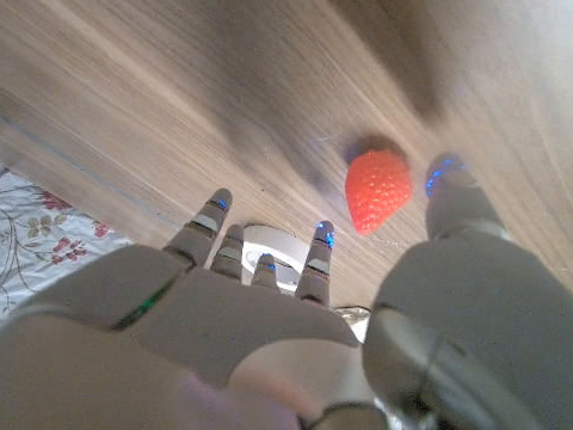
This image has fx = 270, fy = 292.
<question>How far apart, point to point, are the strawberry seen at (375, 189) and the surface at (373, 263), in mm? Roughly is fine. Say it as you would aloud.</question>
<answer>one hundred fifty millimetres</answer>
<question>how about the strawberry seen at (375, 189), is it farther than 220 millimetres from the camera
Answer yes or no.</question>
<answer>no</answer>
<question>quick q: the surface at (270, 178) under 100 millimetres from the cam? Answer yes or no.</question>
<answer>no</answer>
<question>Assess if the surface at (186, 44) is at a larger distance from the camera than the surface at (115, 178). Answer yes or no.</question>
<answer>no</answer>
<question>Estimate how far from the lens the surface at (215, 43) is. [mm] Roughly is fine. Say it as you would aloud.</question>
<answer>one hundred fifty-nine millimetres</answer>
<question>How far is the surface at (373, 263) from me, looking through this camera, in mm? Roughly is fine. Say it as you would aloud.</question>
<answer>two hundred seventy-eight millimetres</answer>
